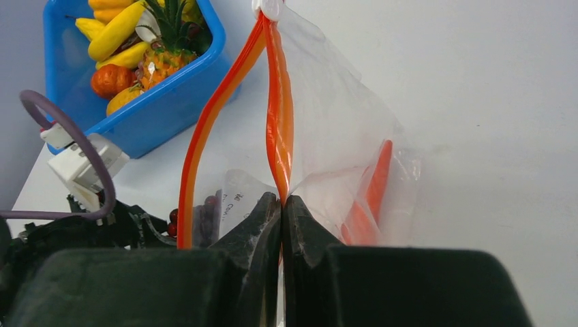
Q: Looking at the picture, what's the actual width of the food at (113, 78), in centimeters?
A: 5.2 centimeters.
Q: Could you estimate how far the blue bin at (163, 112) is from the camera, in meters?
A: 0.436 meters.
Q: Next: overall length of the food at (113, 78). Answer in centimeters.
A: 7.5 centimeters.
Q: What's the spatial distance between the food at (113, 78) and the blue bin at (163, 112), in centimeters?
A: 16.6 centimeters.
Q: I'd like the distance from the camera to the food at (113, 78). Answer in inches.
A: 20.4 inches.
